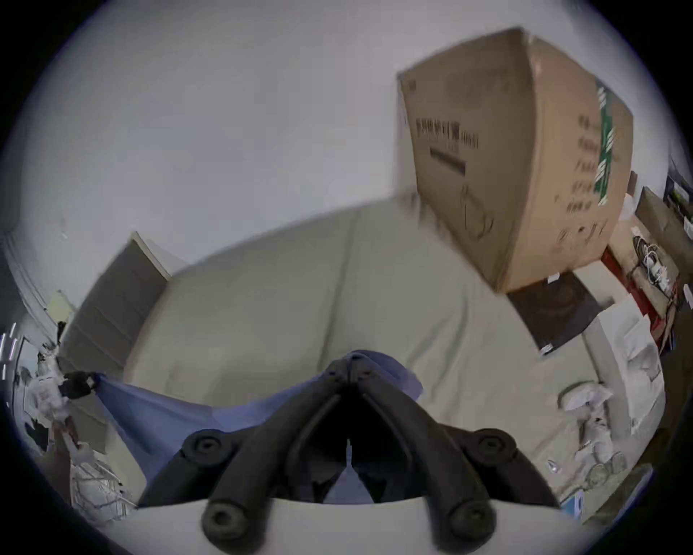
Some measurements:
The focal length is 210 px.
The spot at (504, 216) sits 307 mm from the camera.
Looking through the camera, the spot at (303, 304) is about 527 mm away.
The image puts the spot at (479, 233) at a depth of 421 mm.
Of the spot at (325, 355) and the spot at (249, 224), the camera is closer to the spot at (325, 355).
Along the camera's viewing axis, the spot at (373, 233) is 672 mm out.
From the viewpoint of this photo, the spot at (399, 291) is 471 mm away.
